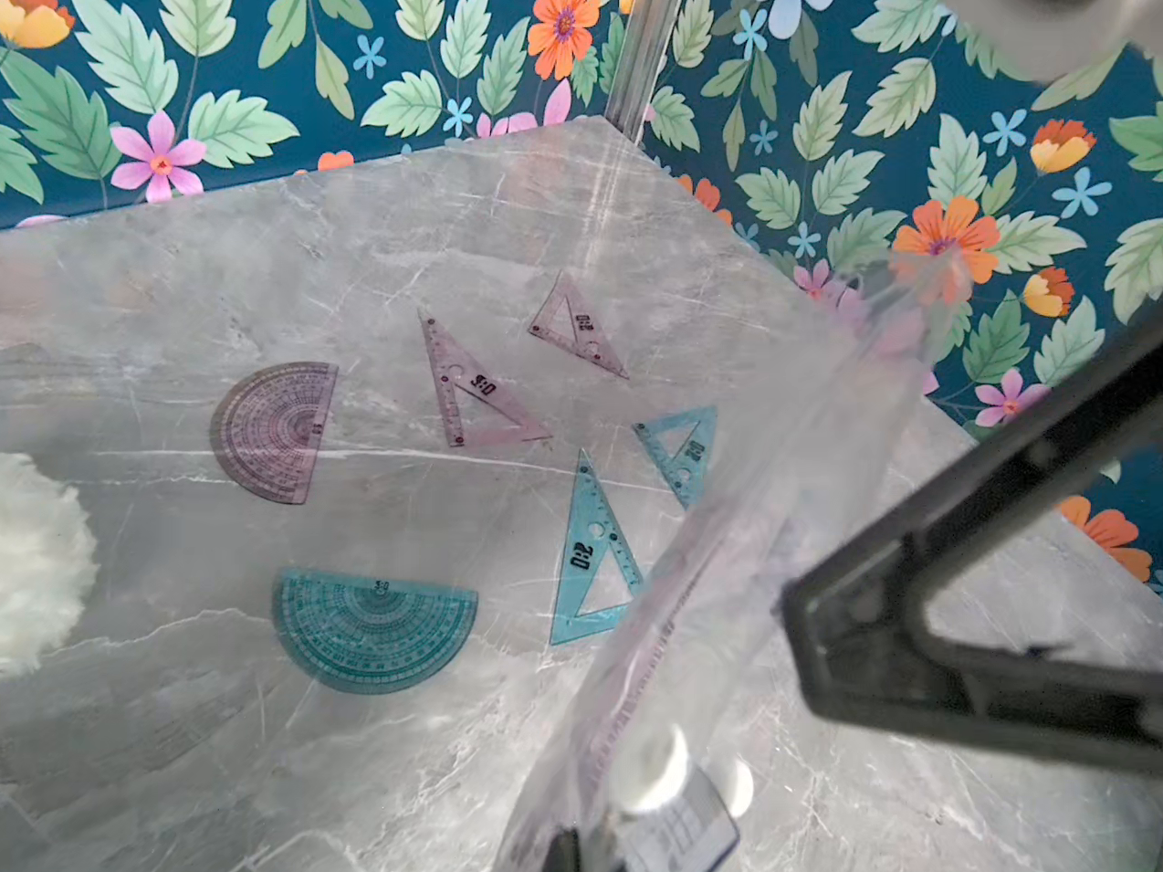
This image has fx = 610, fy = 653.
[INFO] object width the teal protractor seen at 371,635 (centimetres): 5.4
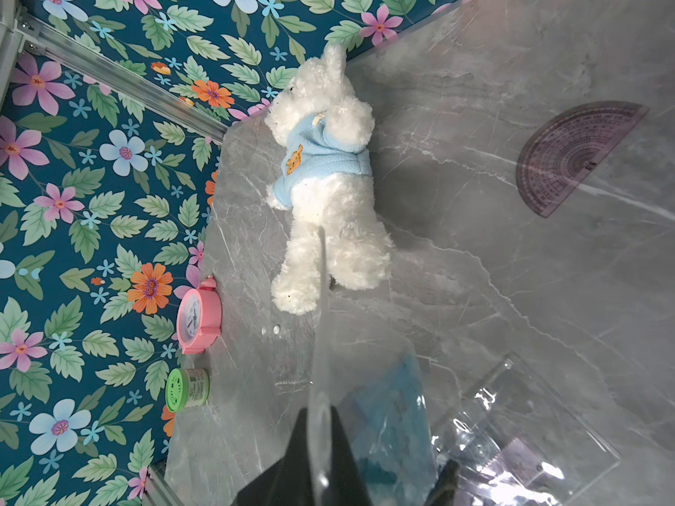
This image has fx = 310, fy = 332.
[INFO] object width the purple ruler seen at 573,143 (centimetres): 5.4
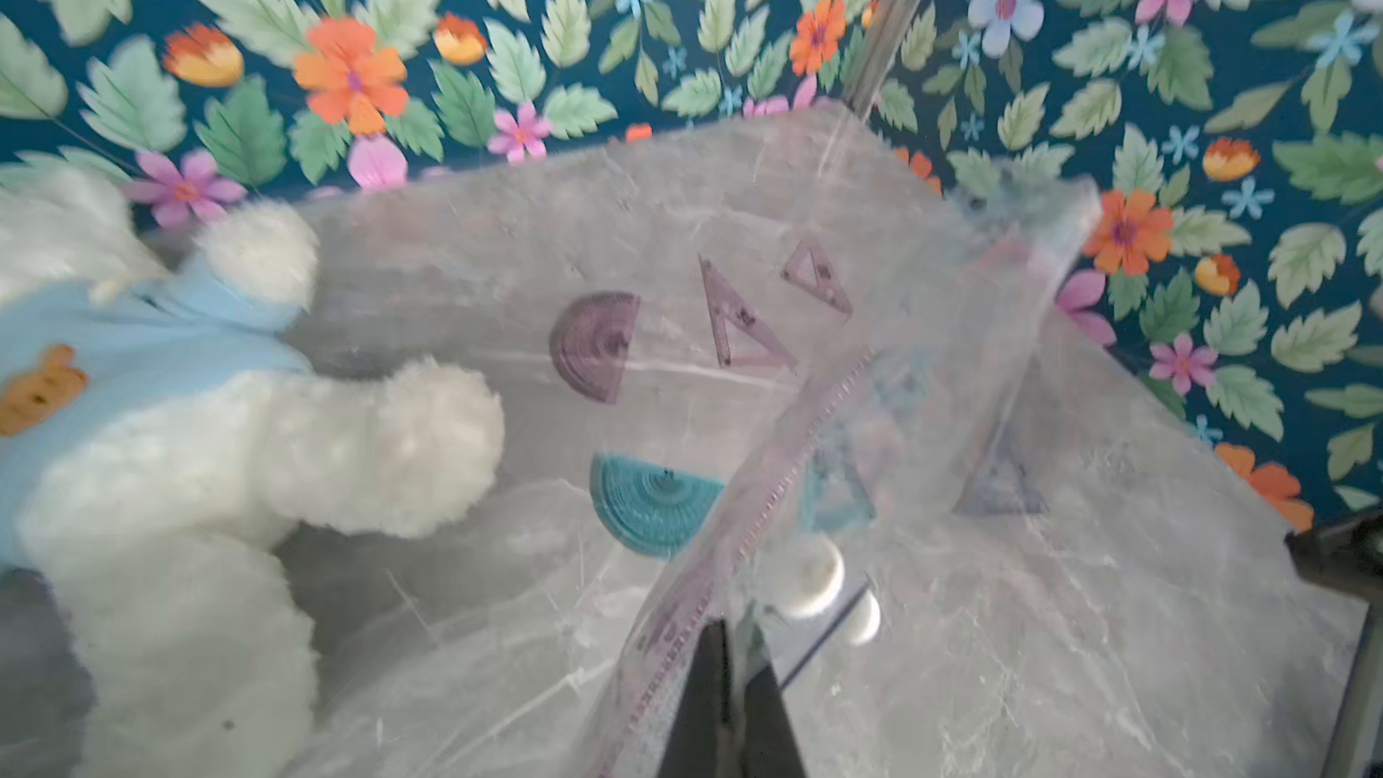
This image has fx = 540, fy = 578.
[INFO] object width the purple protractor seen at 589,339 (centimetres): 5.8
